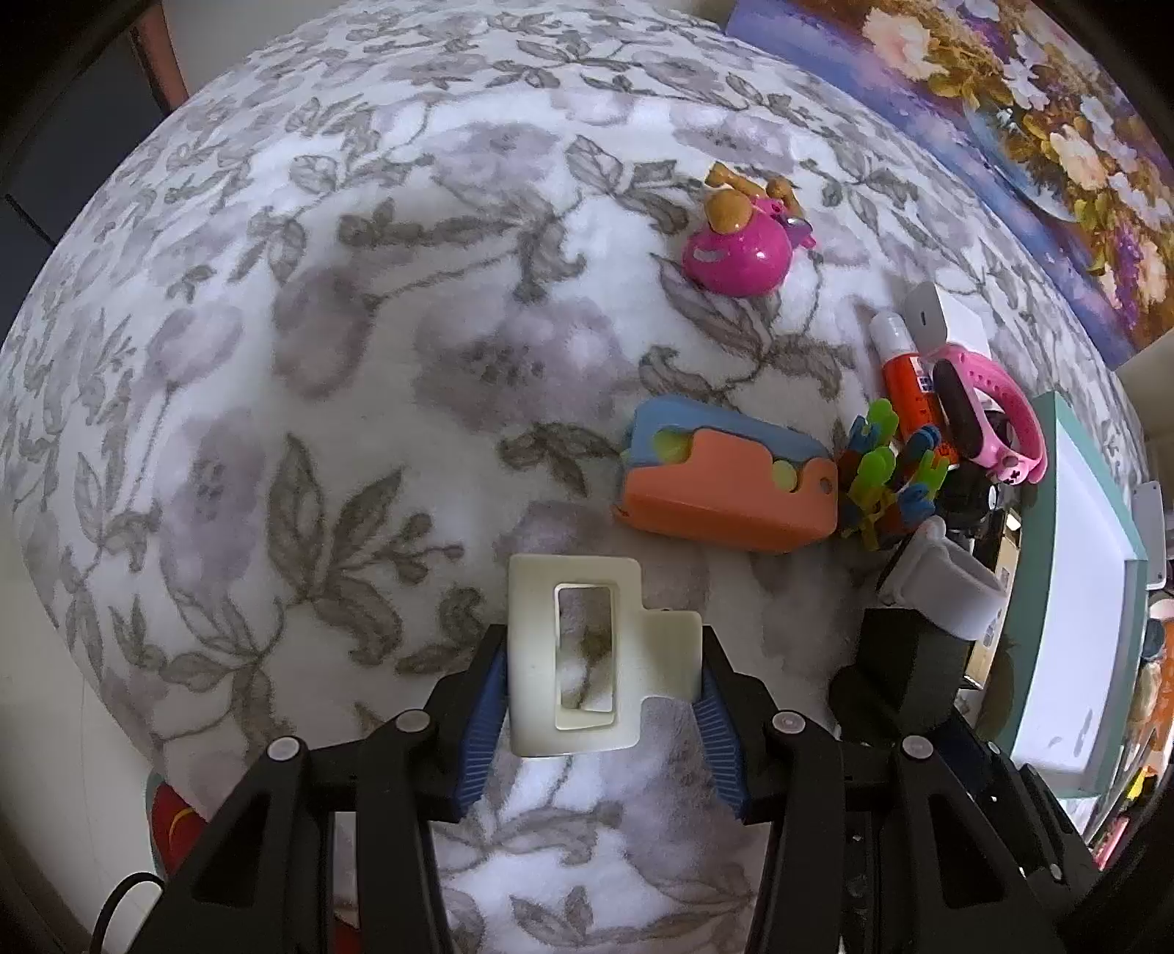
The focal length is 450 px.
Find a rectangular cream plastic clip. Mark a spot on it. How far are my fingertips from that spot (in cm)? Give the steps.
Where the fingertips would meet: pixel (593, 633), depth ≈ 13.1 cm
Rectangular cream plastic clip: pixel (658, 643), depth ≈ 10.8 cm
Ahead = object depth − fingertip depth = 10.8 − 13.1 = -2.3 cm
Right of the fingertips ≈ 1.6 cm
Down from the fingertips ≈ -0.3 cm
Distance = √(ahead² + right² + down²) = √((-2.3)² + 1.6² + (-0.3)²) = 2.8 cm
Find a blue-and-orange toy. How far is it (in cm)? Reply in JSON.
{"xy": [715, 475], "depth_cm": 12.4}
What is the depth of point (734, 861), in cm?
12.5
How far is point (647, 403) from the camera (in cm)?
12.8
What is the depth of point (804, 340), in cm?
16.1
